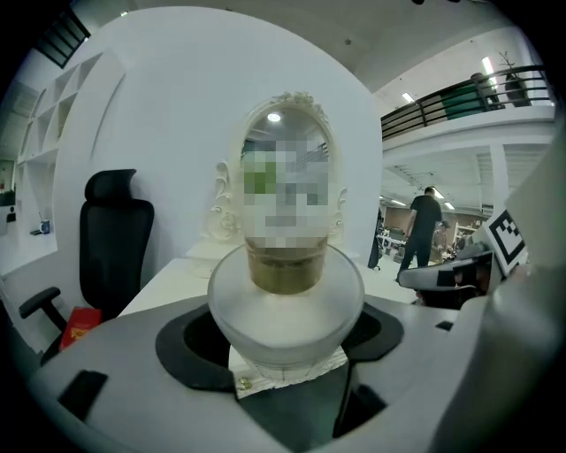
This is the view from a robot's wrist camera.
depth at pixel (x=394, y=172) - 108.8 in
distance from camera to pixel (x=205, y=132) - 19.7 in
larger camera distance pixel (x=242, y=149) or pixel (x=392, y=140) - pixel (x=392, y=140)
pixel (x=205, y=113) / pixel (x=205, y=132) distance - 4.3 in
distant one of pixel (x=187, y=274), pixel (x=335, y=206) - pixel (x=335, y=206)
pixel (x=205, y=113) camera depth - 19.0 in
